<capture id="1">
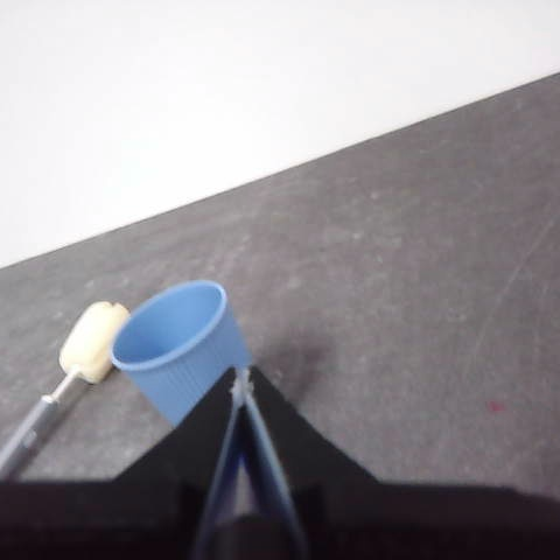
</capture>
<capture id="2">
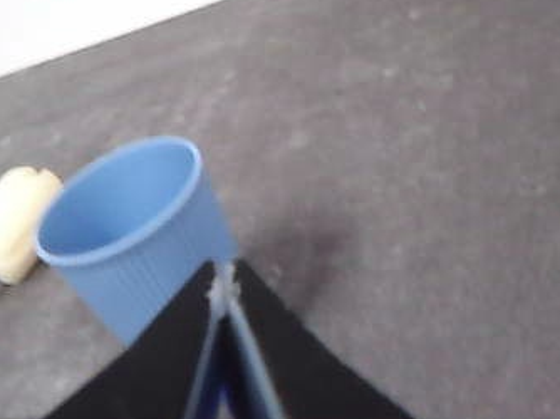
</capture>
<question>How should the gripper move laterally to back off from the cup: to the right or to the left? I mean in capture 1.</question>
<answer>Right.</answer>
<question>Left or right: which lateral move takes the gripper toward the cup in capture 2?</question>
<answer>Left.</answer>
